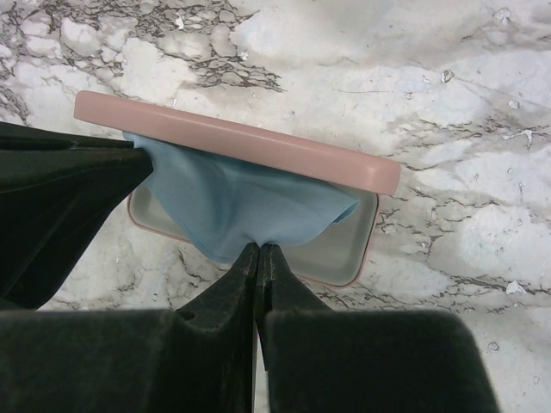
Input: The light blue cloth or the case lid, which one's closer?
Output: That's the case lid.
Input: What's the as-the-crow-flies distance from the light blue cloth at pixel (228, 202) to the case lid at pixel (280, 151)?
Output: Close to 4.0 centimeters.
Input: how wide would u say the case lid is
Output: About 1.4 centimeters.
